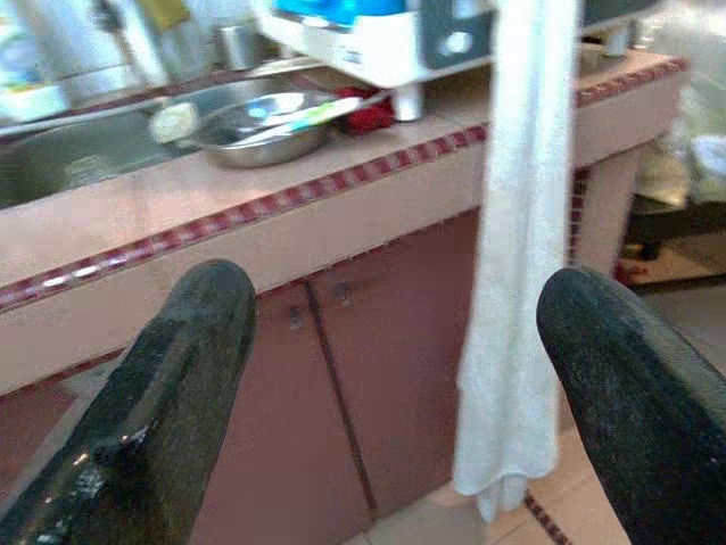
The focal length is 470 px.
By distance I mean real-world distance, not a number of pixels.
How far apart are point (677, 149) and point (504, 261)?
548 millimetres

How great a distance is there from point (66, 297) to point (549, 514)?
0.851 metres

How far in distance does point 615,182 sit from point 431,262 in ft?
0.780

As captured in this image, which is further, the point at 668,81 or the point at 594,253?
the point at 594,253

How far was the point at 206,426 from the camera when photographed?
7.4 cm

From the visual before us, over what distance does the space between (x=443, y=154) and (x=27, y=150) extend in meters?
0.602

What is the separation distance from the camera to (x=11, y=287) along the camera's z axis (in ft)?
1.026

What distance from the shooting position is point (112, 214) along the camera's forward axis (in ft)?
1.246

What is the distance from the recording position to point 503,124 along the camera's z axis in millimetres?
376

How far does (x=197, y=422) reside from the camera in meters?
0.070

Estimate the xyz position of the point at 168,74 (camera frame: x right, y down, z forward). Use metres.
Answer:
(-0.305, -0.311, 0.718)

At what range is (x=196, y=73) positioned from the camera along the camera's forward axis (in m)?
0.732

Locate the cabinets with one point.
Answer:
[341, 374]

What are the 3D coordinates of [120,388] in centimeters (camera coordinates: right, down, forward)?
(-3.2, 1.5, 6.1)

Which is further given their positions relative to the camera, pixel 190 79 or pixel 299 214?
pixel 190 79

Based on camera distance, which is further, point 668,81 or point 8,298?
point 668,81

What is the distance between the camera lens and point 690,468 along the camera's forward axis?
0.059 meters

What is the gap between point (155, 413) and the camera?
2.30 inches
